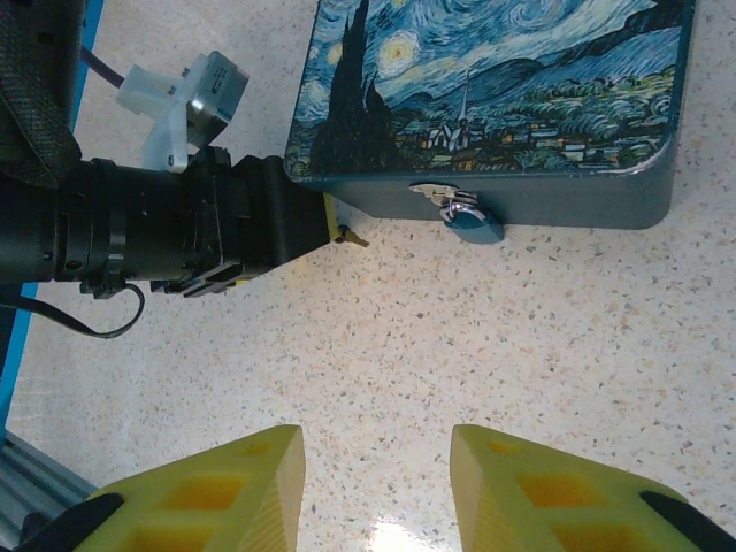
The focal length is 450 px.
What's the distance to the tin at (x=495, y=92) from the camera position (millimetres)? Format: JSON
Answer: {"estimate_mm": 175}
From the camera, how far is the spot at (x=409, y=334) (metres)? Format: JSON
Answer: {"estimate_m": 0.261}
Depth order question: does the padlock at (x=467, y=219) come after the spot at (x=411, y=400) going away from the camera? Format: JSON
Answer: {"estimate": false}
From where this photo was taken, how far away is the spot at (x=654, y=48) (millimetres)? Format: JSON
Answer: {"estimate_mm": 145}
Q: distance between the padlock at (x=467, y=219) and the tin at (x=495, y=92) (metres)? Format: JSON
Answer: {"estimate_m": 0.062}
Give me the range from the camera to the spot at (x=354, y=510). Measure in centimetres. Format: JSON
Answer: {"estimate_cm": 26.0}
